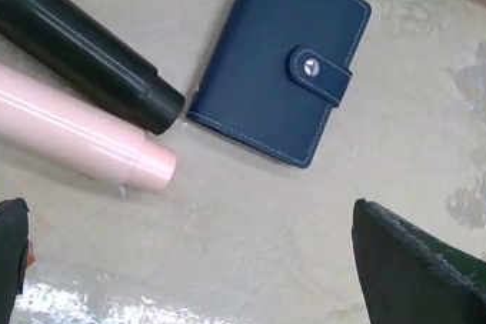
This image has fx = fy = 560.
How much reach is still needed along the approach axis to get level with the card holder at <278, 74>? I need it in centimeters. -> 13.6 centimeters
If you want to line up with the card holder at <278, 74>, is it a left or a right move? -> right
